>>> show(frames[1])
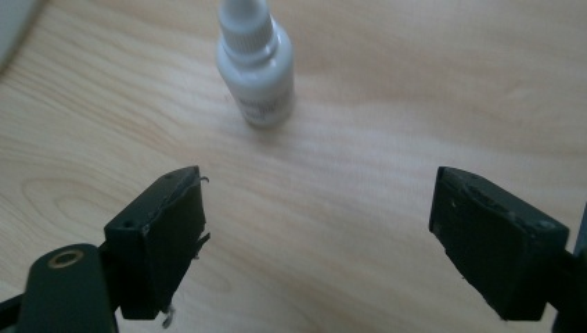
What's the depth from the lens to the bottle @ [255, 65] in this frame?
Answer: ~10.9 centimetres
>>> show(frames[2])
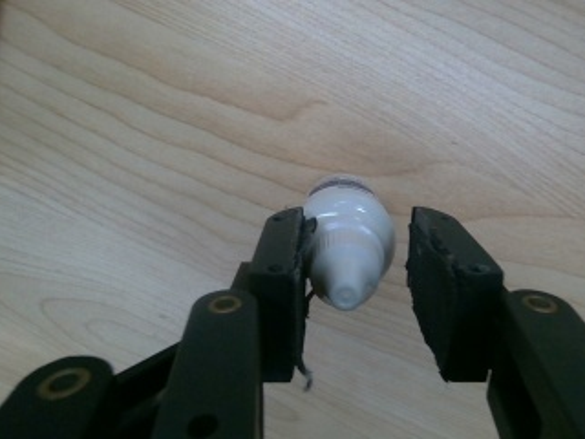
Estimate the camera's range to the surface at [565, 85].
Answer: ~13.8 centimetres
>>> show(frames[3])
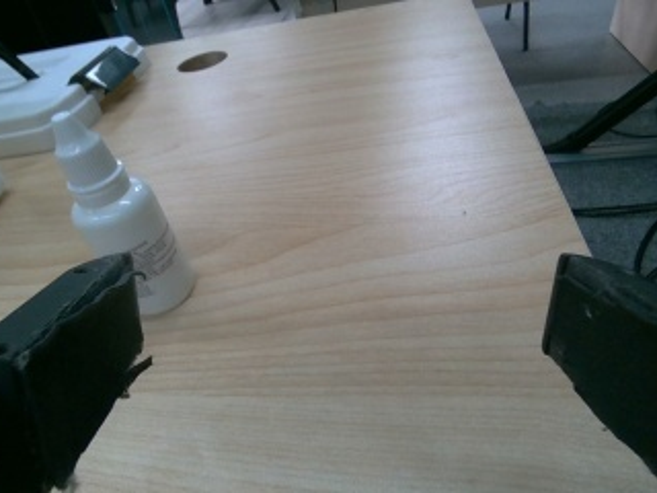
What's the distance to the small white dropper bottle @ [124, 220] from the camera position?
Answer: ~15.3 centimetres
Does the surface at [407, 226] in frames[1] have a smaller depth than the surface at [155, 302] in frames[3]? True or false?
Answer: true
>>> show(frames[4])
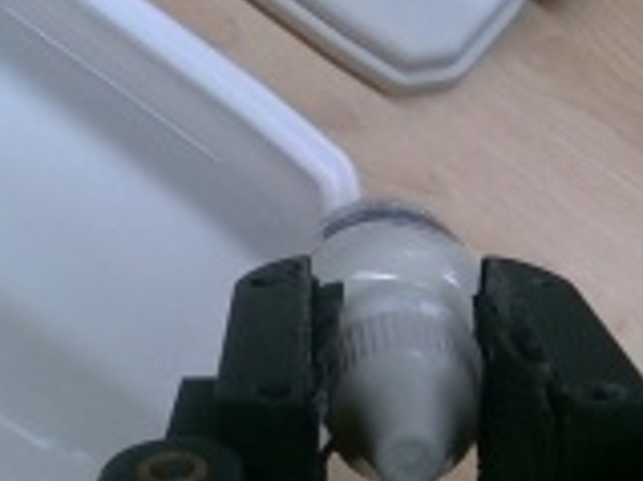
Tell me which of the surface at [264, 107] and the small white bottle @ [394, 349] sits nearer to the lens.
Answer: the small white bottle @ [394, 349]
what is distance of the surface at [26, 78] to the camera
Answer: ~30.0 centimetres
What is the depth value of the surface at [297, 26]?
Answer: ~29.3 centimetres
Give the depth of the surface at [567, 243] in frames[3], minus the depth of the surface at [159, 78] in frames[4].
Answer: -12.2 centimetres
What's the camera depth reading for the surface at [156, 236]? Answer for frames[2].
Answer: ~17.0 centimetres
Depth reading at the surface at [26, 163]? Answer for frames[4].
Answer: ~30.1 centimetres
